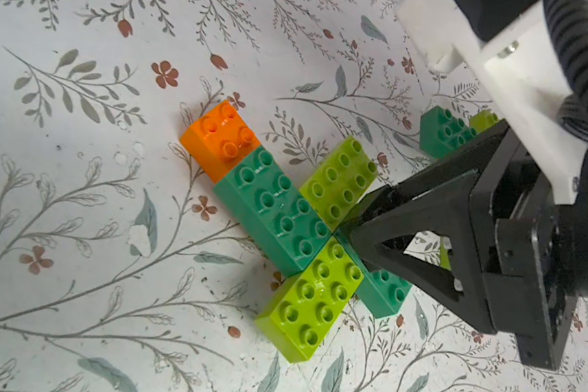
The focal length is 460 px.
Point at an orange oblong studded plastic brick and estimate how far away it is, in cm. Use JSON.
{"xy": [218, 138], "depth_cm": 26.0}
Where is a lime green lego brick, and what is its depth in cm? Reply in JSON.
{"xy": [305, 307], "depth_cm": 24.5}
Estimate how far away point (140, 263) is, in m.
0.237
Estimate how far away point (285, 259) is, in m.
0.254
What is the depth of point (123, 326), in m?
0.226
